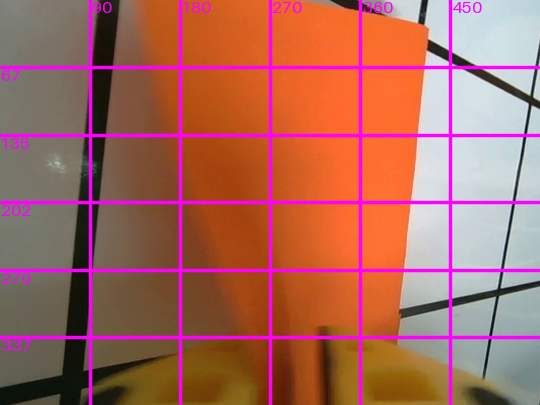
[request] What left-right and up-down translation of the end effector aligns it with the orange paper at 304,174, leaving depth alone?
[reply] 2 millimetres to the right, 29 millimetres up
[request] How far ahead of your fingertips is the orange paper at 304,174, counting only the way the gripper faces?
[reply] 32 millimetres
